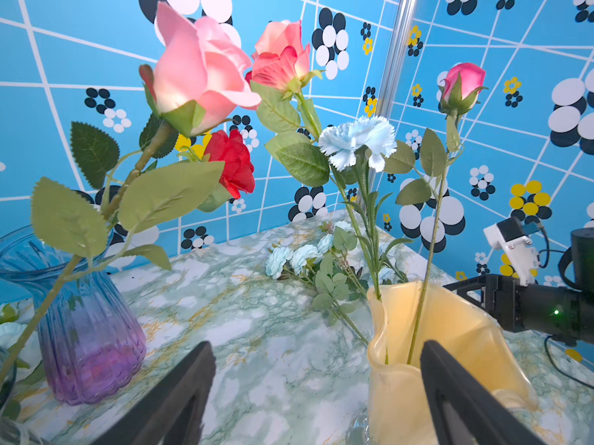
Prompt: Would shifting the pink rosebud to the right, in the camera's view, reduce its clearance from the pale blue ruffled carnation? Return JSON.
Response: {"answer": "no"}

Prompt: If the camera were centred on the pale blue ruffled carnation and should pan to centre the pink rosebud, which pan direction would be an error, right or left? Return JSON.
Response: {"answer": "left"}

